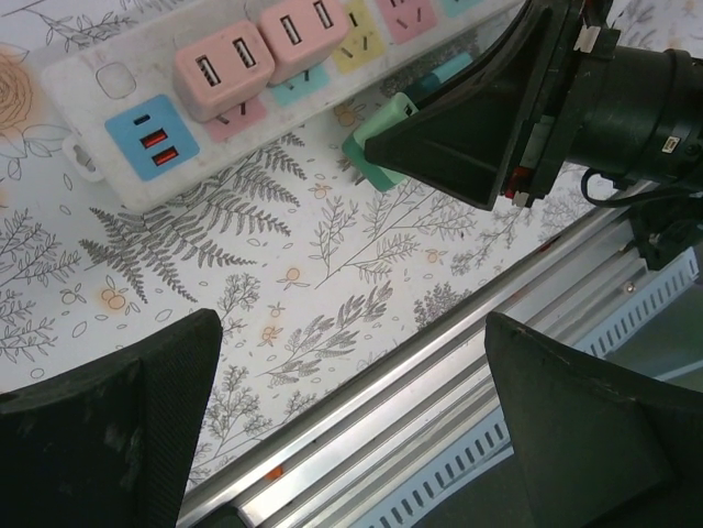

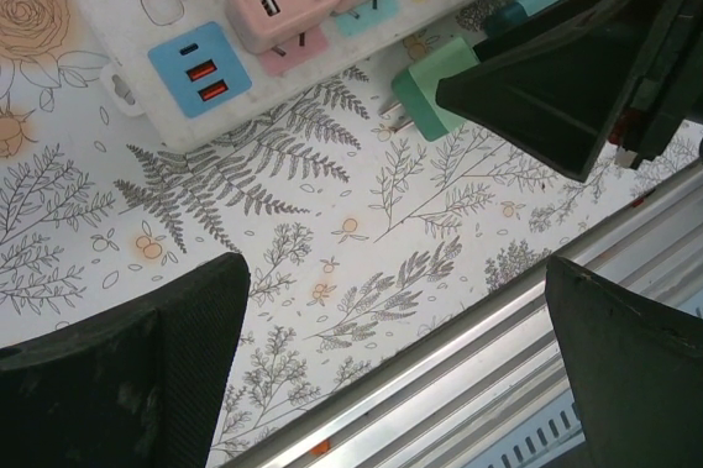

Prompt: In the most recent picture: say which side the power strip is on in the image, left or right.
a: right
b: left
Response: b

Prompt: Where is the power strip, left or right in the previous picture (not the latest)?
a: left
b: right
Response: a

